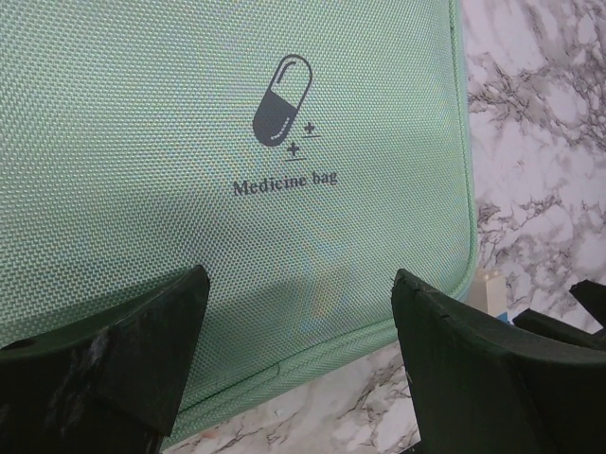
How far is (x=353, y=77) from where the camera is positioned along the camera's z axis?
0.571 ft

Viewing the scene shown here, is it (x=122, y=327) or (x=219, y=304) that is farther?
(x=219, y=304)

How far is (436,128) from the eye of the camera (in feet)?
0.674

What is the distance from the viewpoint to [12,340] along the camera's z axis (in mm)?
115

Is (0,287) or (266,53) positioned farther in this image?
(266,53)

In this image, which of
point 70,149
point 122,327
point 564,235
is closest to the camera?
point 122,327

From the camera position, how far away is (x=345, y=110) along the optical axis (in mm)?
174

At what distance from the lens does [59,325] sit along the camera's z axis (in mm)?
121

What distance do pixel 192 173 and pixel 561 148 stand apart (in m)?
0.508

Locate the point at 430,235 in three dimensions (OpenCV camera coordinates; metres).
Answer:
(0.071, 0.002, 0.211)

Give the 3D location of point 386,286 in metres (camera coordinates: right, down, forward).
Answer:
(0.043, 0.029, 0.196)

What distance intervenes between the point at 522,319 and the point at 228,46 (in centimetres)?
21.7

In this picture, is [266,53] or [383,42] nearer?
[266,53]

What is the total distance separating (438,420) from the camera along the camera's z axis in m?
0.097

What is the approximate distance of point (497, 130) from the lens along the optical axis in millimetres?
396

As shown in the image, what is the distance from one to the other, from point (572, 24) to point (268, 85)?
1.740 feet

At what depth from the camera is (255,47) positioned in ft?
0.488

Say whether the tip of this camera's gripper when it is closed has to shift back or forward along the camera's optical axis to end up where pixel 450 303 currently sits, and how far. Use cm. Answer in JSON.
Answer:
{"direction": "back", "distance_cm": 4.5}

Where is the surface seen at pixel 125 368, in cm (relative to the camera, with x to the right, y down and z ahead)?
(-4.7, 3.5, 9.5)

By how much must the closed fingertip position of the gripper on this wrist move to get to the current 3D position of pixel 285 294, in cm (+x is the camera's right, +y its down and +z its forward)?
(-0.3, 1.0, 1.8)

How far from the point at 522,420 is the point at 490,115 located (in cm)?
39.3

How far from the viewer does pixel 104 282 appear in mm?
129

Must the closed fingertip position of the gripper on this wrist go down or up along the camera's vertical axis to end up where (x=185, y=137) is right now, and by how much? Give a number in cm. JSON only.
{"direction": "up", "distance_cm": 5.4}

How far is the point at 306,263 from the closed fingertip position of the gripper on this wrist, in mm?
25

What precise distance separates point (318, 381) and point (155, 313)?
200 millimetres

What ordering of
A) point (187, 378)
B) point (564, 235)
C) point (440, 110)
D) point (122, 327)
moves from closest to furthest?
point (122, 327) < point (187, 378) < point (440, 110) < point (564, 235)
